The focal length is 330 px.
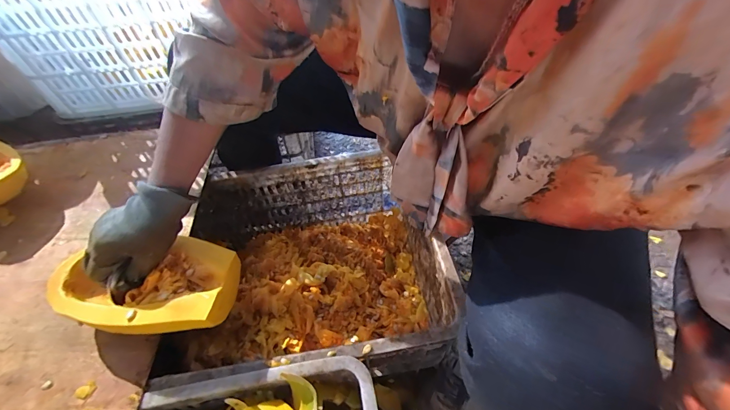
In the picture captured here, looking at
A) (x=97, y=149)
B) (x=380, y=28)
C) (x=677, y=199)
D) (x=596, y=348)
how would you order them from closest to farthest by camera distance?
(x=677, y=199), (x=596, y=348), (x=380, y=28), (x=97, y=149)

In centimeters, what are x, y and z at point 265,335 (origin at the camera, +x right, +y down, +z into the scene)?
(-17.2, 22.5, 56.9)

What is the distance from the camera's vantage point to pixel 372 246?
72.5cm

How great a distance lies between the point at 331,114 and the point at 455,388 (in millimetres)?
484

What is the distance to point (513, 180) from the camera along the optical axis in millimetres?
249

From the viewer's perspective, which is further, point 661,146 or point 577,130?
point 577,130

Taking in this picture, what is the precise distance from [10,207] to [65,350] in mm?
300

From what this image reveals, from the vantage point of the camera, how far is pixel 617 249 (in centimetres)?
26.4

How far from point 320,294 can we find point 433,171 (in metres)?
0.399

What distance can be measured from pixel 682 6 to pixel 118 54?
2.646ft

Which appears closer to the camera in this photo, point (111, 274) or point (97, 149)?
point (111, 274)

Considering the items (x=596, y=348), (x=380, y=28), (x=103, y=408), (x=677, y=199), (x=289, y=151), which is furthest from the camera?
(x=289, y=151)

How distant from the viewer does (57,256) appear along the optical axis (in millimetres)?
501

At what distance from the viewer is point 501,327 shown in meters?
0.229

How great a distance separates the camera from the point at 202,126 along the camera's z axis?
0.393 metres

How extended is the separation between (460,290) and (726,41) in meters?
0.360

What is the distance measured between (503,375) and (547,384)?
0.085ft

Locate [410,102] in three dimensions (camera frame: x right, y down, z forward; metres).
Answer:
(0.037, -0.084, 0.273)

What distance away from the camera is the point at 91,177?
0.598 meters

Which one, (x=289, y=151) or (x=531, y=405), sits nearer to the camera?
(x=531, y=405)

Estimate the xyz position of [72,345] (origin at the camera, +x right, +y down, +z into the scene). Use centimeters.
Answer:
(-36.4, 17.5, 41.2)

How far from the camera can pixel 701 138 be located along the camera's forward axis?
0.516 feet

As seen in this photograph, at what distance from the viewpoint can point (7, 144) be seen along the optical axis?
64.2 cm
